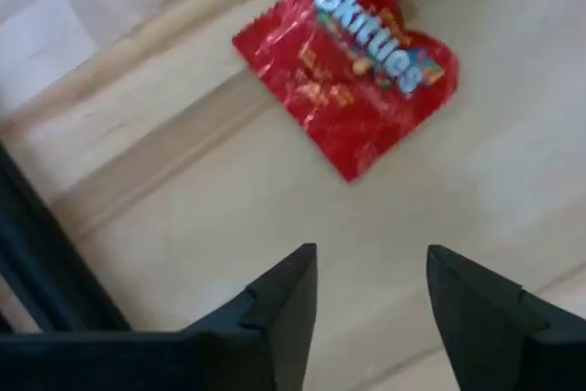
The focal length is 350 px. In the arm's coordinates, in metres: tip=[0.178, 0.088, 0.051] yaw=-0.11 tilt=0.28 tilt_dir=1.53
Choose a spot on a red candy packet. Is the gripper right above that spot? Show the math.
Red candy packet: pixel (358, 74)
Going straight down, the gripper lands at: (365, 228)
Offset right in the image ≈ -0.004 m
Offset up in the image ≈ 0.070 m
Image right, in the arm's axes = (cos(yaw), sin(yaw)) = (cos(-0.11), sin(-0.11)) = (0.994, -0.110)
Image up, in the arm's axes = (-sin(yaw), cos(yaw)) = (0.110, 0.994)
Move = offset right × image right + offset up × image up = -0.004 × (0.994, -0.110) + 0.070 × (0.110, 0.994) = (0.004, 0.070) m
New position = tip + move = (0.178, 0.088) + (0.004, 0.070) = (0.182, 0.158) m
Length of the move = √(0.004² + 0.070²) = 0.070 m
Lined up (within 0.02 m)? 0.070 ≥ 0.02, so no
